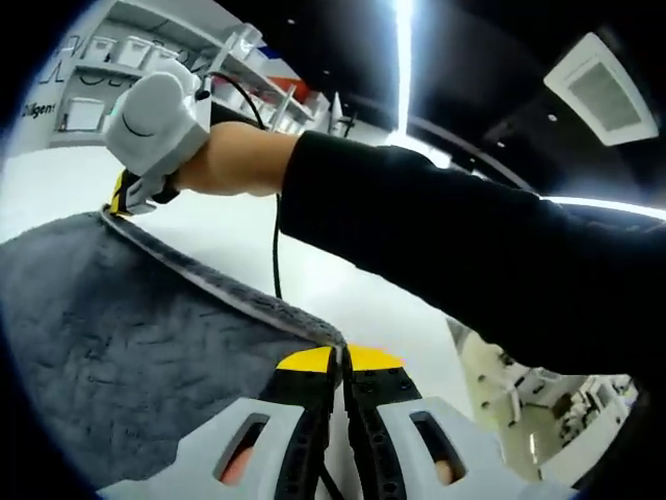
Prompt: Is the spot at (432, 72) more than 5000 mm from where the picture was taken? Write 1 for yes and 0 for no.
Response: 0

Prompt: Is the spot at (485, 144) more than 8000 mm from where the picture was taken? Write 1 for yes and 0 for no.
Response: 0

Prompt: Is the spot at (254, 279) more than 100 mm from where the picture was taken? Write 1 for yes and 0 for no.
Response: 1

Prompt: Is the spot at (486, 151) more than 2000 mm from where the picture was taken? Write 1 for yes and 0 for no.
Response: 1

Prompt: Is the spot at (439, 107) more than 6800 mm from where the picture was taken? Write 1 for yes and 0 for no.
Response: 0

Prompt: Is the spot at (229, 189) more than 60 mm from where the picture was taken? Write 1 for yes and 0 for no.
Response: 1

